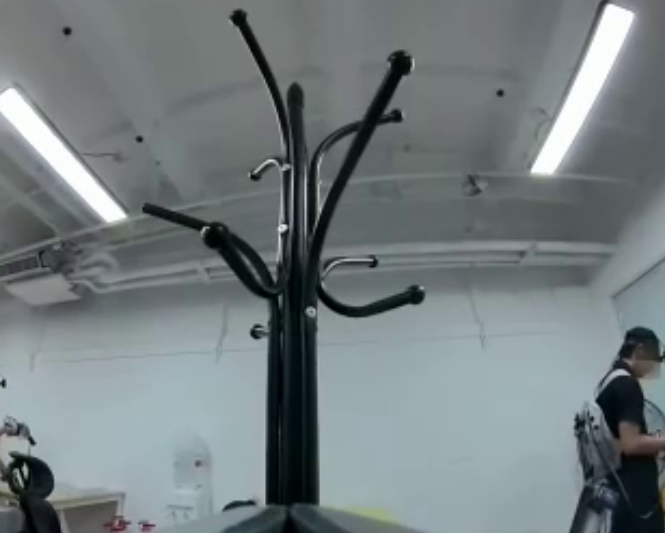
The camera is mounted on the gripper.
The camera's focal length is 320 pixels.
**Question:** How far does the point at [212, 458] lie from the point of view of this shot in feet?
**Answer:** Somewhere near 7.9 ft.

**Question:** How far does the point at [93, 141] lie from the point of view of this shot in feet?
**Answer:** Somewhere near 8.5 ft.

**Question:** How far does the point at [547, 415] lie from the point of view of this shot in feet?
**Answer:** Somewhere near 8.2 ft.

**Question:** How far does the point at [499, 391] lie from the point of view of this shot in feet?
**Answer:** Somewhere near 8.7 ft.

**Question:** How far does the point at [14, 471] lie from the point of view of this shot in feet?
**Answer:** Somewhere near 2.4 ft.

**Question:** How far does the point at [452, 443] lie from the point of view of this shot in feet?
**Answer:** Somewhere near 8.0 ft.

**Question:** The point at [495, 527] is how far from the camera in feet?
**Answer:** Depth: 6.6 ft.

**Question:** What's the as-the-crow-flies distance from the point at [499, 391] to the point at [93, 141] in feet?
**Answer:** Straight line: 14.3 ft.

